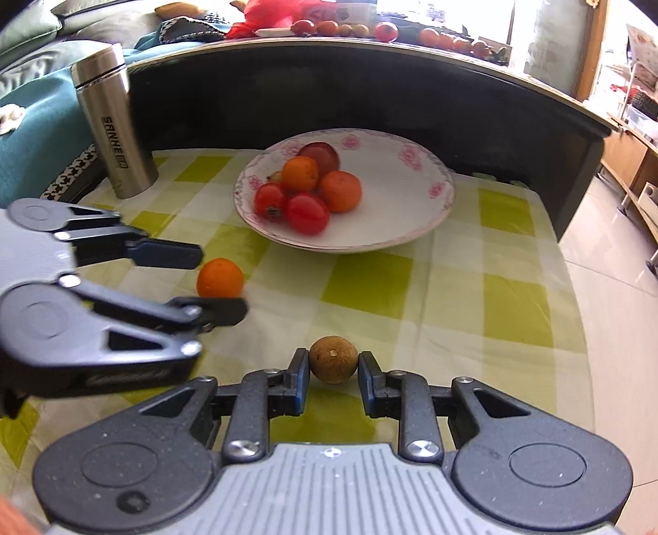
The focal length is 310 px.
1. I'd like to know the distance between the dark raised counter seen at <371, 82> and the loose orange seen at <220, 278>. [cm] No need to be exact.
About 23 cm apart.
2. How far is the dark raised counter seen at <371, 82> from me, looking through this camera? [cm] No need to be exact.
Its depth is about 26 cm.
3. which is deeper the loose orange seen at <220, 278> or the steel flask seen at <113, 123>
The steel flask.
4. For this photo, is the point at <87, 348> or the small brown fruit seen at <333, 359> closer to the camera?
The point at <87, 348> is in front.
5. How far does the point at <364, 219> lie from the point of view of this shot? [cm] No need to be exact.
Somewhere near 25 cm.
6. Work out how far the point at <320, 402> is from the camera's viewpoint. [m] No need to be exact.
About 0.16 m from the camera.
